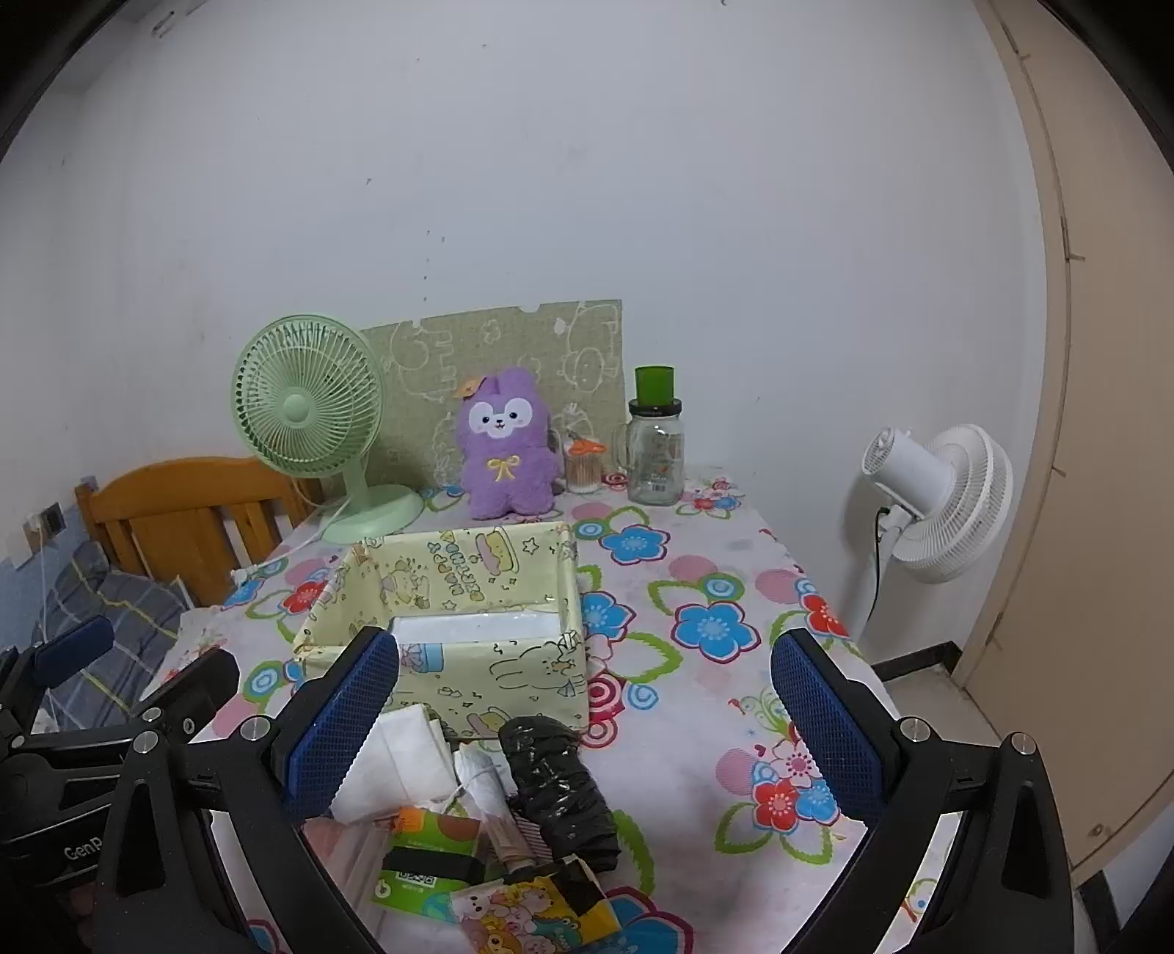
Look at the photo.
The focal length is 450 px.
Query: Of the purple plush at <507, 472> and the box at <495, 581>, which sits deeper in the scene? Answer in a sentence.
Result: Measured from the camera, the farther of the purple plush at <507, 472> and the box at <495, 581> is the purple plush.
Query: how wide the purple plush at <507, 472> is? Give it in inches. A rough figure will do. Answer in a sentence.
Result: From the image, the width of the purple plush at <507, 472> is estimated at 5 in.
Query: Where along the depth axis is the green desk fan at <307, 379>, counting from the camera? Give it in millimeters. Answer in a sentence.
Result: The camera sees the green desk fan at <307, 379> at a depth of 453 mm.
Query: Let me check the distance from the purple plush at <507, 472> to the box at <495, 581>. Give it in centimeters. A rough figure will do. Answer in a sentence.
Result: The purple plush at <507, 472> and the box at <495, 581> are 23 cm apart.
